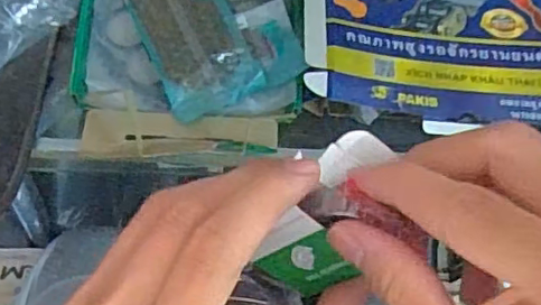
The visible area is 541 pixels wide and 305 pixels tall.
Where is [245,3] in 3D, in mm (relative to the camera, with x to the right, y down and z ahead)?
(-28, -164, 701)

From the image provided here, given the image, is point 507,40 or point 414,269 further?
point 507,40

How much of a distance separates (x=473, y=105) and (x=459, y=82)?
26 mm

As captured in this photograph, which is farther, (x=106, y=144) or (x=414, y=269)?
(x=106, y=144)

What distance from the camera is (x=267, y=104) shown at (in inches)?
25.18

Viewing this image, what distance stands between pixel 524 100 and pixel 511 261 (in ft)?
1.550

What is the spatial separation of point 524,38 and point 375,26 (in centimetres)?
14.7

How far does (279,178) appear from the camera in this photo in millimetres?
209

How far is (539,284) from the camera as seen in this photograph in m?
0.173

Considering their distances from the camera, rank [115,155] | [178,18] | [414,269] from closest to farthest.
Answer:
[414,269] → [115,155] → [178,18]

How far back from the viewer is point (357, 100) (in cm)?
59.8

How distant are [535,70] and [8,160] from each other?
1.693ft

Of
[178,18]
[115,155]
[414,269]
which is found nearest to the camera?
[414,269]

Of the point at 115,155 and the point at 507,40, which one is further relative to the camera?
the point at 507,40

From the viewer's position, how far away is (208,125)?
620mm

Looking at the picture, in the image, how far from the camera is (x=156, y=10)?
2.116 feet

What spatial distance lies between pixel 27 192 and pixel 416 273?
0.496 meters

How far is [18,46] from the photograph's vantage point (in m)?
0.626

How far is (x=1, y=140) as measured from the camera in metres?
0.608

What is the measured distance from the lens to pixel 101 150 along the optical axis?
1.890 feet

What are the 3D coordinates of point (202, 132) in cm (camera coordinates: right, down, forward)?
(-6.7, -1.9, 61.1)

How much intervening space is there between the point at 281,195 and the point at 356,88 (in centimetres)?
40.8

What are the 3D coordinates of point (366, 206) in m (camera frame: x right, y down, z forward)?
(0.032, 0.019, 0.223)
